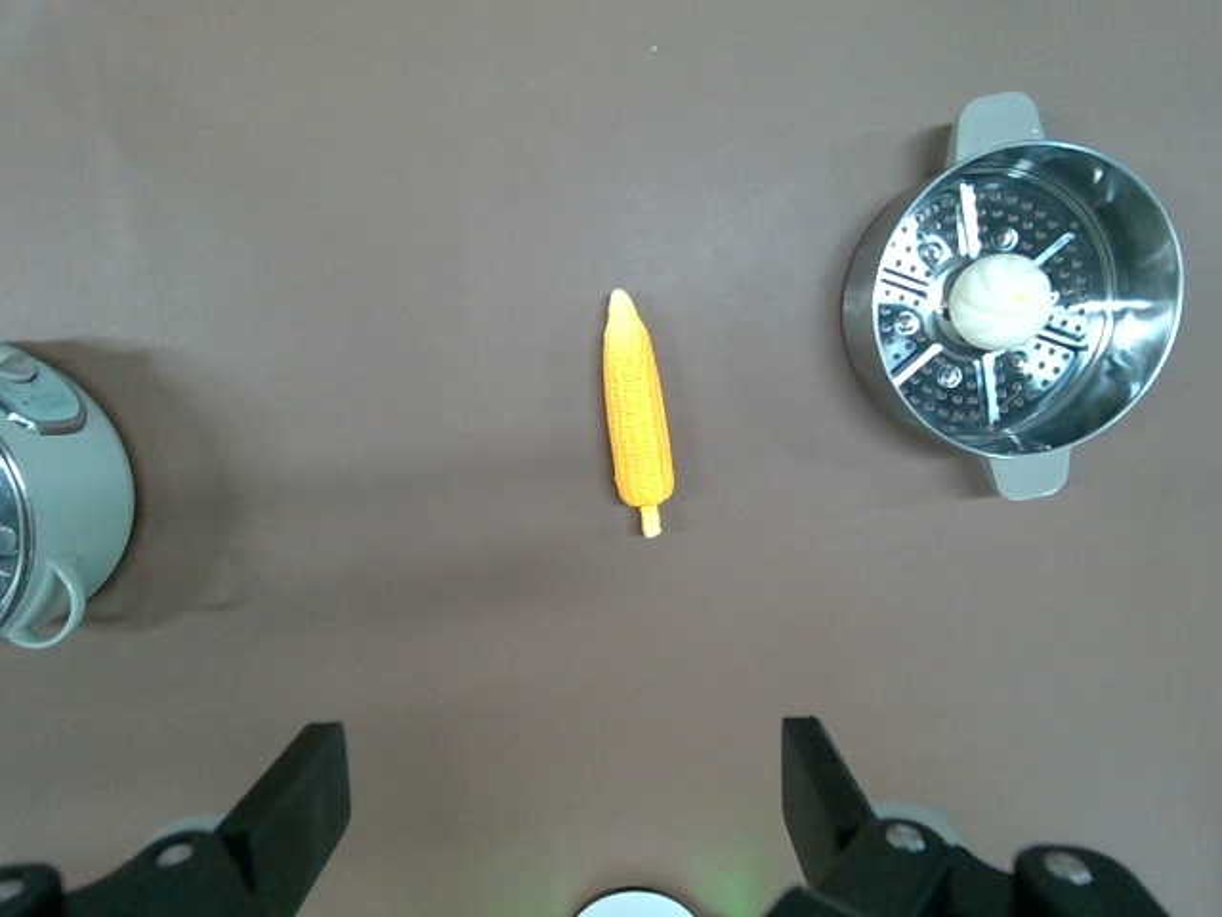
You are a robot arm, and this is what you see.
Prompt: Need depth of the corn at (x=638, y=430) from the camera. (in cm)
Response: The depth is 60.3 cm.

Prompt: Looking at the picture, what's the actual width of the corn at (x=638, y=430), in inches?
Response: My estimate is 1.8 in.

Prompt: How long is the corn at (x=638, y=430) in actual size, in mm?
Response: Roughly 207 mm at its longest.

